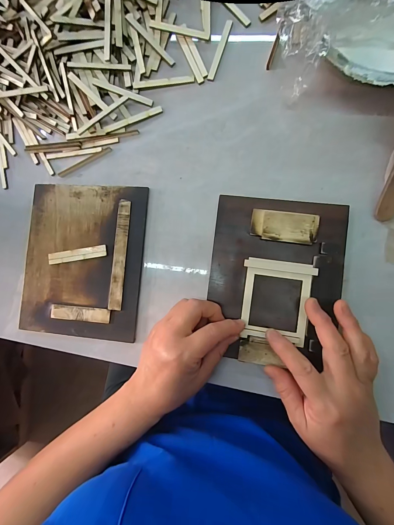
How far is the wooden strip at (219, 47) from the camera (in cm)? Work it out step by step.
Edge pixels: (231, 19), (209, 80)
Real size ≈ 8.2 cm
Size in pixels = √((231 - 209)² + (80 - 19)²) = 65 px
Focal length ≈ 250 px
Depth = focal length × real size / size in pixels = 250 × 8.2 / 65 = 31.5 cm
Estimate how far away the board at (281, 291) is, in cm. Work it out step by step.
Edge pixels: (285, 200), (266, 364)
Real size ≈ 18.9 cm
Size in pixels = √((285 - 266)² + (364 - 200)²) = 165 px
Depth = focal length × real size / size in pixels = 250 × 18.9 / 165 = 28.6 cm
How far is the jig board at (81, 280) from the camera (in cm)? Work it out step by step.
Edge pixels: (91, 185), (75, 336)
Real size ≈ 19.8 cm
Size in pixels = √((91 - 75)² + (336 - 185)²) = 152 px
Depth = focal length × real size / size in pixels = 250 × 19.8 / 152 = 32.6 cm
